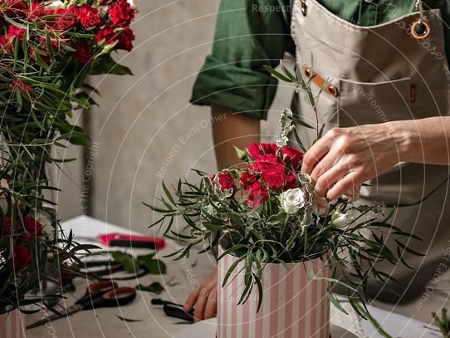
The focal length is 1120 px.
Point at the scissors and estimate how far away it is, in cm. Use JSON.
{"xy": [94, 301], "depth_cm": 183.3}
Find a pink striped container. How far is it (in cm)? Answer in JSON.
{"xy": [275, 320], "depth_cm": 151.8}
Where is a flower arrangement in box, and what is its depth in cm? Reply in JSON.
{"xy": [276, 254], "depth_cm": 148.9}
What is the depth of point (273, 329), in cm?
152.6
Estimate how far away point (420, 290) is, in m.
1.961
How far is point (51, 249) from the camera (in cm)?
155.7
